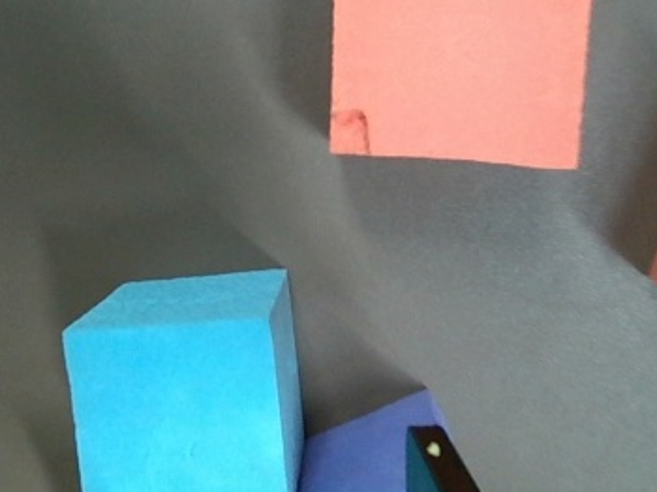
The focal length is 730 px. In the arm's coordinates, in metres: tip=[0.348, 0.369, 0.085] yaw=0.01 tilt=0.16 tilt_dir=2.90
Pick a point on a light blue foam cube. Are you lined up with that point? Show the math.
Light blue foam cube: pixel (184, 406)
Spot straight below the gripper: (219, 387)
Gap right in the picture ≈ -0.010 m
Gap up in the picture ≈ -0.006 m
Picture right, in the arm's axes = (cos(yaw), sin(yaw)) = (cos(0.01), sin(0.01)) = (1.000, 0.010)
Picture up, in the arm's axes = (-sin(yaw), cos(yaw)) = (-0.010, 1.000)
Move = gap right * picture right + gap up * picture up = -0.010 * (1.000, 0.010) + (-0.006) * (-0.010, 1.000) = (-0.010, -0.006) m
Goal = tip + move = (0.348, 0.369) + (-0.010, -0.006) = (0.338, 0.363) m
Distance to move = sqrt((-0.010)^2 + (-0.006)^2) = 0.012 m
Lined up (within 0.02 m)? 0.012 < 0.02, so yes
